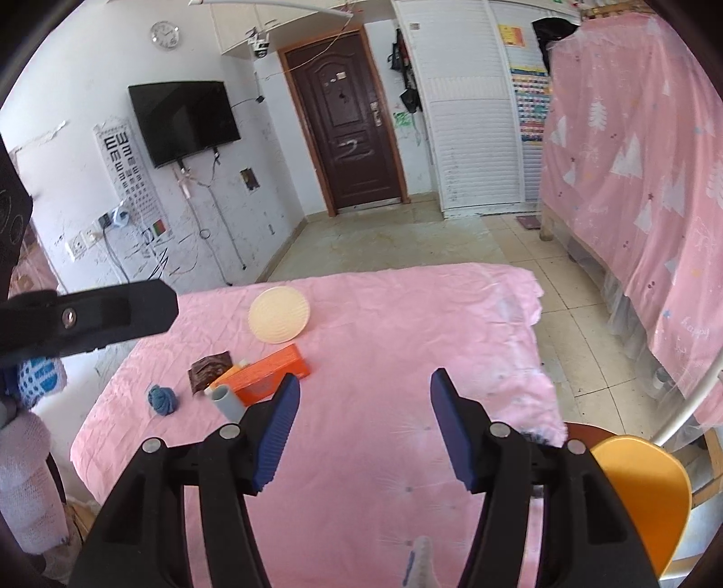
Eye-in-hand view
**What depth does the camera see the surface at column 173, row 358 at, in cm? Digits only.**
31.8

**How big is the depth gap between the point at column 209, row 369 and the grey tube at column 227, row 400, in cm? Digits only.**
7.2

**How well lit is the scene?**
Evenly and fairly brightly lit.

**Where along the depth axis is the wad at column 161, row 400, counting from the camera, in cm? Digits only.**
23.0

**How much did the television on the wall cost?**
The photo doesn't show what the television cost, so I can't tell.

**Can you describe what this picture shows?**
A gripper's dark fingers reach over a surface covered in pink cloth with a few small items on it, in a room with a wall-mounted screen, a dark brown door and a pink patterned curtain.

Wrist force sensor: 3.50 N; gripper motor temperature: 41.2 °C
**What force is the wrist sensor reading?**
The wrist force sensor reads 3.50 N.

